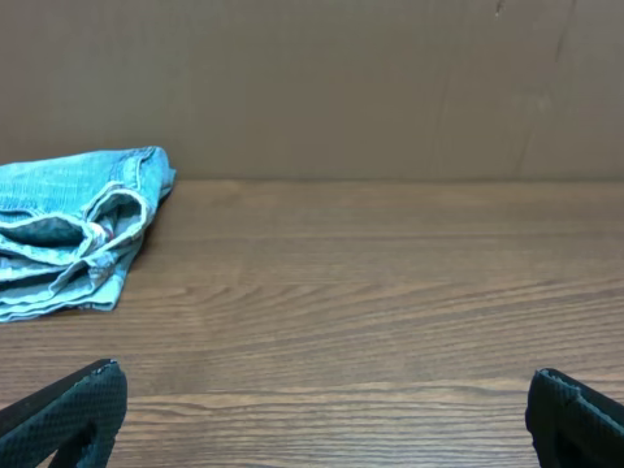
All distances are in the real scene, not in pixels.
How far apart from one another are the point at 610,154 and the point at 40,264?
0.757 meters

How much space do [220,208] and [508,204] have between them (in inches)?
15.36

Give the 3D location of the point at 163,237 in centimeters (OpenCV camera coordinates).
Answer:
(-16.6, 0.4, 47.8)

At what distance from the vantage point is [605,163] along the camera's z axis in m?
0.641

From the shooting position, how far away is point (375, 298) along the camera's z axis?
0.392 meters

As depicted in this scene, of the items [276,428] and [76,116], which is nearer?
[276,428]

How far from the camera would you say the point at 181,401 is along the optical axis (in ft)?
0.955

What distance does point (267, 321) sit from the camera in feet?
1.185

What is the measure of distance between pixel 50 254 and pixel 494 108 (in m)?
0.557

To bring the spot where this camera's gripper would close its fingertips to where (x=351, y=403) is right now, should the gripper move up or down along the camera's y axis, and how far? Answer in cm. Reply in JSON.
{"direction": "down", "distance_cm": 8.4}

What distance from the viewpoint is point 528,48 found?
0.536 meters

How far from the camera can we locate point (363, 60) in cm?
53.5

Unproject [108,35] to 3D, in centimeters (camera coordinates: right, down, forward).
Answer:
(-24.2, -23.6, 51.0)

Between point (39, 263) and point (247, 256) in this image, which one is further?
point (247, 256)

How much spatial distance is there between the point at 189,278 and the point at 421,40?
0.400 meters

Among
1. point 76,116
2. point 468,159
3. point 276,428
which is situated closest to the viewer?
point 276,428

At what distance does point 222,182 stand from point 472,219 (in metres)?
0.346

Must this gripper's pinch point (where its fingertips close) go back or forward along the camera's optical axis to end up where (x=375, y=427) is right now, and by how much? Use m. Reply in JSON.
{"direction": "forward", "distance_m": 0.180}

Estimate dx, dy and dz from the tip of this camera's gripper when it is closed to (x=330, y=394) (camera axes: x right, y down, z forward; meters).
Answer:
(0.010, 0.079, 0.202)

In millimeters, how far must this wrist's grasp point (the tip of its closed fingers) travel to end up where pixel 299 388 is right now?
220

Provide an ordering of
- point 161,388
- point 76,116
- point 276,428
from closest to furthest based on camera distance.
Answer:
point 276,428
point 161,388
point 76,116

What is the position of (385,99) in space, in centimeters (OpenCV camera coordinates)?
(9.9, -18.1, 56.4)

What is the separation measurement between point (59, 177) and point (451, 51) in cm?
49.6

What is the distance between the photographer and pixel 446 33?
52.0 cm

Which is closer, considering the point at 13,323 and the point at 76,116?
the point at 13,323

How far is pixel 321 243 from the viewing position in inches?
18.66

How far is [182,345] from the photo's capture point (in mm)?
336
